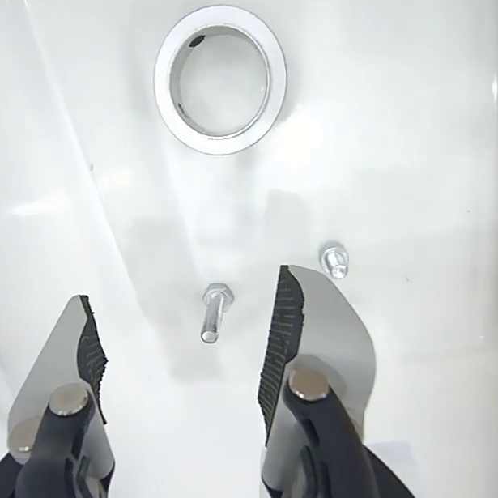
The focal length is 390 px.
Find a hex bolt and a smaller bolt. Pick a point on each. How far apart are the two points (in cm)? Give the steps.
Hex bolt: at (211, 312), depth ≈ 18.7 cm
Smaller bolt: at (334, 260), depth ≈ 17.1 cm
Gap across the image ≈ 5.9 cm
Depth gap = 18.7 - 17.1 = 1.6 cm
Distance = √(gap across the image² + depth gap²) = √(5.9² + 1.6²) = 6.1 cm
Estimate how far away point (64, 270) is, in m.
0.203
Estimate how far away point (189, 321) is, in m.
0.206
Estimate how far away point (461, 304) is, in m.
0.173
